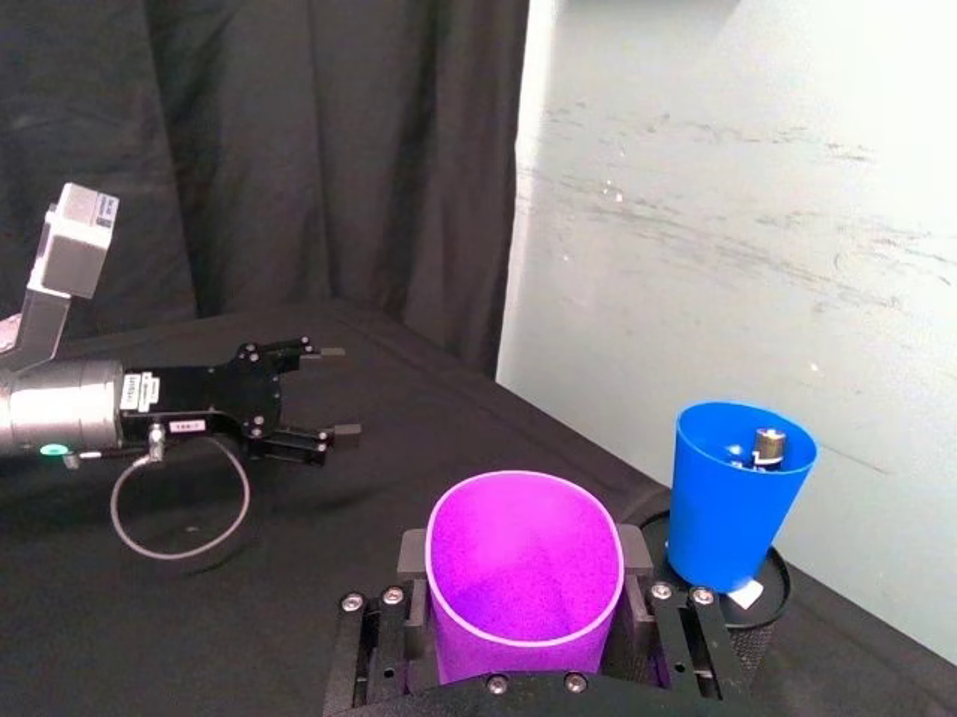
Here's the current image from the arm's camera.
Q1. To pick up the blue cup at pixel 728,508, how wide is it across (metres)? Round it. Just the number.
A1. 0.05

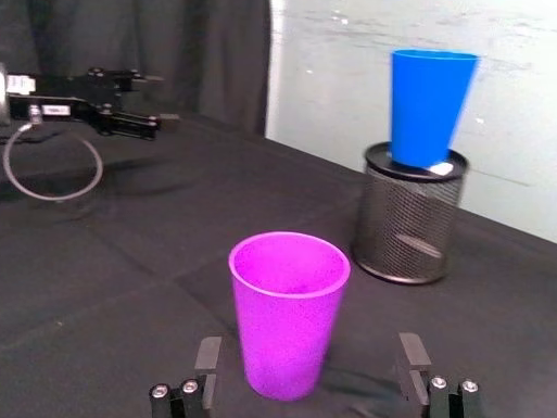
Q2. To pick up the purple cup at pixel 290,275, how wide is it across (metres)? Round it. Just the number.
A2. 0.05

